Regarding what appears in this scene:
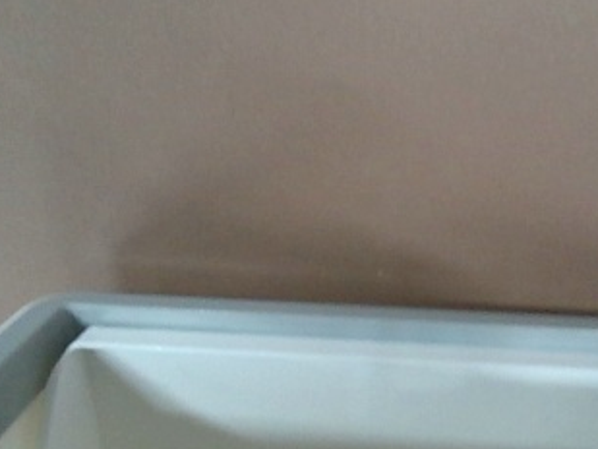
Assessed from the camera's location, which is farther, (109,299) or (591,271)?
(109,299)

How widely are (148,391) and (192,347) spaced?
0.072 feet

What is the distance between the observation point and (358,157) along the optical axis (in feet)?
0.776

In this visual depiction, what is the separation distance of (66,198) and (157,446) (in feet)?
0.287

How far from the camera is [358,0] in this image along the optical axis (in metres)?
0.220

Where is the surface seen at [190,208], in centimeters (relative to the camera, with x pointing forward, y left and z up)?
(25.5, 3.5, 0.5)

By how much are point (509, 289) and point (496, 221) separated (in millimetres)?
24

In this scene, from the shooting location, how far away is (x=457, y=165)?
0.230 metres

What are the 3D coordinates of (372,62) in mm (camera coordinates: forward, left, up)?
(226, -22, 48)

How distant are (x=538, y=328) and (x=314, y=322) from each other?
7.1 cm

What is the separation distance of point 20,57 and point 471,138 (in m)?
0.142

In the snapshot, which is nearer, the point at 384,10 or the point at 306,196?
the point at 384,10

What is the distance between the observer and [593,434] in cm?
22.3

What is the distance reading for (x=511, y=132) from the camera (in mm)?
223

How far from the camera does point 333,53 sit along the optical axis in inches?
8.94

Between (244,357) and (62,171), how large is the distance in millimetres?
87

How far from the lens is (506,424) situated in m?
0.228

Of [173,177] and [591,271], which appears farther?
[173,177]

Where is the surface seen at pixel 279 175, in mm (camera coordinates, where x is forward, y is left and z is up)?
(244, 5, 15)

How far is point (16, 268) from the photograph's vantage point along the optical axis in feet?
0.912

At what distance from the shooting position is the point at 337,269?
251 millimetres
